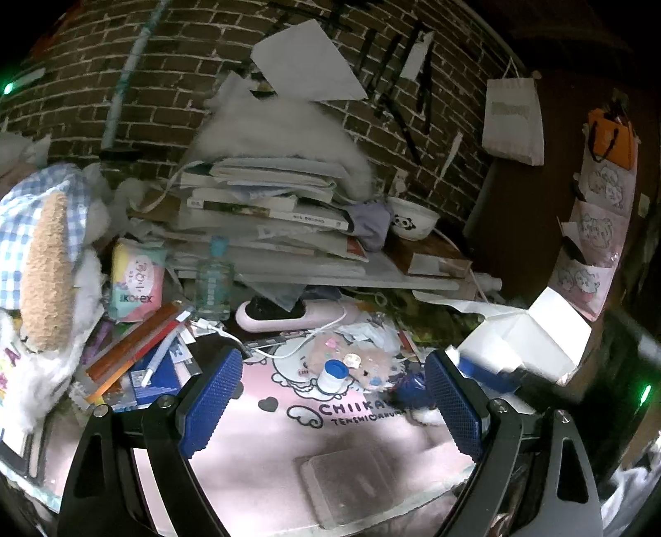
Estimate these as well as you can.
the spot at x=144, y=220 z-depth - 0.318 metres
camera proximity the spot at x=396, y=150 vs the spot at x=320, y=226 - the spot at x=320, y=226
measured depth of the spot at x=276, y=208 - 0.368 metres
lens-to-spot at x=372, y=102 distance - 0.564 metres
more distant: the spot at x=169, y=237 or the spot at x=496, y=202 - the spot at x=496, y=202
